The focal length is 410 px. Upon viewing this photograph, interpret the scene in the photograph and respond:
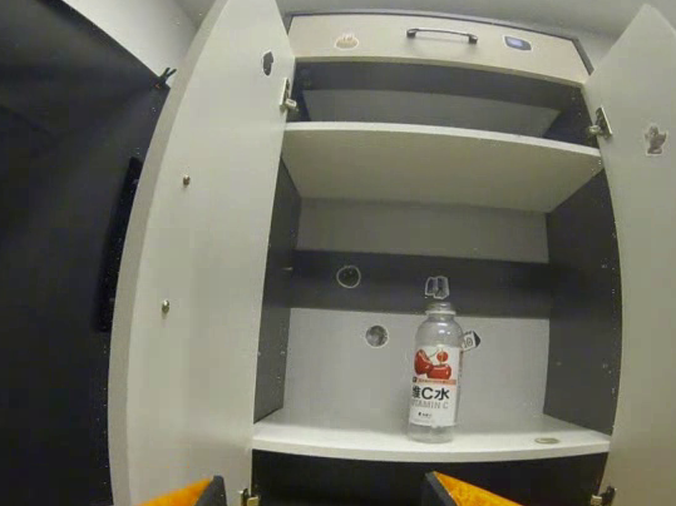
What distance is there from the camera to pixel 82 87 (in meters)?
0.86

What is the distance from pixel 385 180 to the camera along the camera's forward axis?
65.3 cm

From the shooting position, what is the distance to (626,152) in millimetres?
408

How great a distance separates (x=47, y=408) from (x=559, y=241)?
116.9 cm

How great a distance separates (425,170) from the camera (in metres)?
0.61

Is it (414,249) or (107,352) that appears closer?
(414,249)

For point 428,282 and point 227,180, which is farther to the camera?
point 428,282

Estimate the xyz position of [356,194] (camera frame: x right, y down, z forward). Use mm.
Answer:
(33, -119, 723)

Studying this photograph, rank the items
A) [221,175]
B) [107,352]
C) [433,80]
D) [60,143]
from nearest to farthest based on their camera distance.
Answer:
[221,175]
[433,80]
[60,143]
[107,352]

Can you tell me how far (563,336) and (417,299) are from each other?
0.880ft

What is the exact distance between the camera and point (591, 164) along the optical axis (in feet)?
1.63

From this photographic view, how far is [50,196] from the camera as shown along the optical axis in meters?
0.80

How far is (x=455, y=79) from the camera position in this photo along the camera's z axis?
0.57m

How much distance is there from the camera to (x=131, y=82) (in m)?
1.08

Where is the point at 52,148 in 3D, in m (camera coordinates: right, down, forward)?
(-0.700, -0.326, 0.793)

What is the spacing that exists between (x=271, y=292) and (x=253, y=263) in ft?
0.48

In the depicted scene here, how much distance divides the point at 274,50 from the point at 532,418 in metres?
0.74
